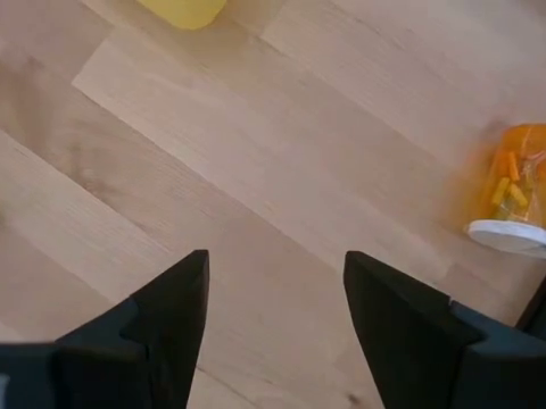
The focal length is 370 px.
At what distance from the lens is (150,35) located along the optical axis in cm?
23.4

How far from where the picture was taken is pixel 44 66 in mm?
224

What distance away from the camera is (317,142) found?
0.241 meters

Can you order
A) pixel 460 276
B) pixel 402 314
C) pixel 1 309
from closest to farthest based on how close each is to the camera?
pixel 402 314 < pixel 1 309 < pixel 460 276

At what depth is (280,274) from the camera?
23.2cm

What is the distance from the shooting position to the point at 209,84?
0.236 metres

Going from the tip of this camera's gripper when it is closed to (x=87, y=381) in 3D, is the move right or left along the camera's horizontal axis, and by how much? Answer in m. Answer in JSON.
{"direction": "left", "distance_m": 0.022}

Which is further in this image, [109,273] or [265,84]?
[265,84]

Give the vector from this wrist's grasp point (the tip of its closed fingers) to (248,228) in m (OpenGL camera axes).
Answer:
(-0.018, 0.004, -0.122)

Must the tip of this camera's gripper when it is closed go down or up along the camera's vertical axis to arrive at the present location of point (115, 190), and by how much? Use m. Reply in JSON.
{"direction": "up", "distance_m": 0.028}

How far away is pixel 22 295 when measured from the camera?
8.37 inches

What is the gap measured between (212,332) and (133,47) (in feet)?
0.619

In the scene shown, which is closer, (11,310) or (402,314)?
(402,314)

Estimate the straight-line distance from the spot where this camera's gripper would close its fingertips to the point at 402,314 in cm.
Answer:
4.1

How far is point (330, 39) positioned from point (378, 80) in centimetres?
4.2

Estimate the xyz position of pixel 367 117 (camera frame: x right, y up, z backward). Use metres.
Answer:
(0.061, 0.057, -0.246)

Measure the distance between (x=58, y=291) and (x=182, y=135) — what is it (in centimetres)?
12.3

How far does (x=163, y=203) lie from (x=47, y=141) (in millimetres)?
84

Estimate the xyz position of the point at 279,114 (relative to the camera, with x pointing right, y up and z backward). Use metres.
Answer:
(0.004, 0.058, -0.240)

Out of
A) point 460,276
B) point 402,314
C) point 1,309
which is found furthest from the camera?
point 460,276

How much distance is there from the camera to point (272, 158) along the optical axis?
23.7 centimetres

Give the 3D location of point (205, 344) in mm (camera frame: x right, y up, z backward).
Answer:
(-42, -86, -223)

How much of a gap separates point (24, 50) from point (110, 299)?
0.553ft

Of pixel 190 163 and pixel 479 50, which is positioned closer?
pixel 190 163

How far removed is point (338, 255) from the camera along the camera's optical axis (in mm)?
237

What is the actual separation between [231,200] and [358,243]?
8.5cm

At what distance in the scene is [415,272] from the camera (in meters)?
0.242
